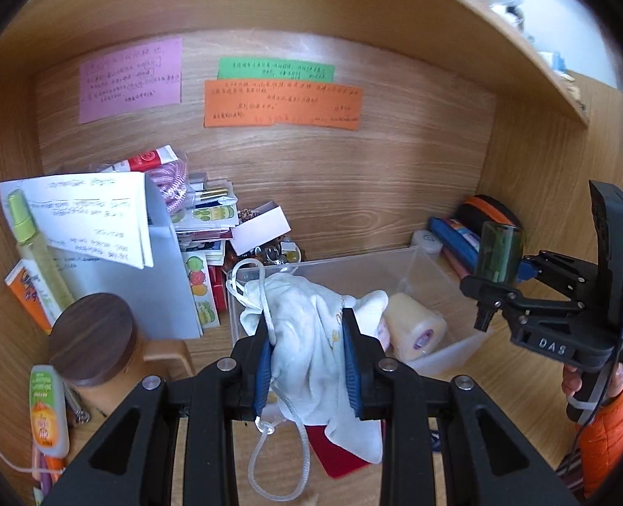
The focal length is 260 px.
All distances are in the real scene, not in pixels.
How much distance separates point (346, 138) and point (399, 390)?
0.338 m

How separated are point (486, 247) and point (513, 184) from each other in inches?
13.51

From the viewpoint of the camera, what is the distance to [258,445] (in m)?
0.177

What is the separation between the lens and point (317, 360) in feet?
0.352

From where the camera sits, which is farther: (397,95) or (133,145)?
(397,95)

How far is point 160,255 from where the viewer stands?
20.6cm

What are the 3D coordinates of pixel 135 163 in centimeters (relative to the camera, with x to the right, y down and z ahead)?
(-17.9, -9.1, 20.2)

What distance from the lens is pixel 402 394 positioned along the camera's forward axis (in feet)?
0.202

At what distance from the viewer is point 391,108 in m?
0.322

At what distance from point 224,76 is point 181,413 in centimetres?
31.8

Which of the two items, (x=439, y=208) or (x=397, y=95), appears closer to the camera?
(x=397, y=95)

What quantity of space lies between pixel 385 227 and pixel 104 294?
0.431 meters

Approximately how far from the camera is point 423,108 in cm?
33.3

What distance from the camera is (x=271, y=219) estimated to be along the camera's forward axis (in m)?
0.291

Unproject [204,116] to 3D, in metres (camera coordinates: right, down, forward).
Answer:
(-0.130, -0.166, 0.257)

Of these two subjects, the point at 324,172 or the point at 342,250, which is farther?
the point at 342,250

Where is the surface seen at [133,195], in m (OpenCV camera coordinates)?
(-0.113, -0.037, 0.130)

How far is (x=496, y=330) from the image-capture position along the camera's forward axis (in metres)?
0.311

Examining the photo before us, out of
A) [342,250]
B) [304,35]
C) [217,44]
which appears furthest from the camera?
[342,250]

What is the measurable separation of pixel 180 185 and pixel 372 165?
0.915ft

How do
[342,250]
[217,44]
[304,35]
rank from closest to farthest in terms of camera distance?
[217,44], [304,35], [342,250]

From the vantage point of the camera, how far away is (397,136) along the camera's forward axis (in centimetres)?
35.4
